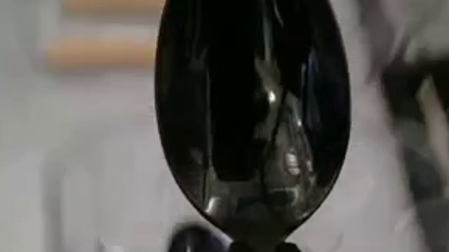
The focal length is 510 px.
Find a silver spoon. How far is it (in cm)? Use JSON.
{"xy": [251, 79], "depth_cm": 11.4}
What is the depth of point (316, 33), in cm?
11.6
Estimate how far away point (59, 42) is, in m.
0.352
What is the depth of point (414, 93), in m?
0.376
